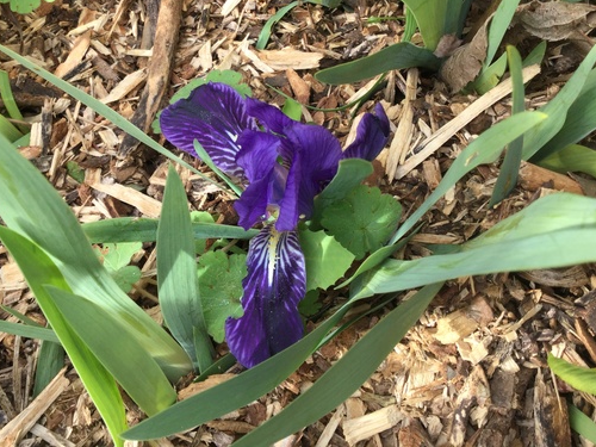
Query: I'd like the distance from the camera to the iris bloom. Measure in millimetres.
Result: 322
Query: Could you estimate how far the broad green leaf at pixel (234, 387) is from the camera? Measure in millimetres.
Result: 284
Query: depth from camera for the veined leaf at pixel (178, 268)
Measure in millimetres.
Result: 319
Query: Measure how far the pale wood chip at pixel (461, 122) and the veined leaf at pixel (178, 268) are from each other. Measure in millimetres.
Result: 122
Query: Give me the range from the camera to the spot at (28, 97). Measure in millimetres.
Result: 427
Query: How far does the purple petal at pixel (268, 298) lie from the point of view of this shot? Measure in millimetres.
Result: 328
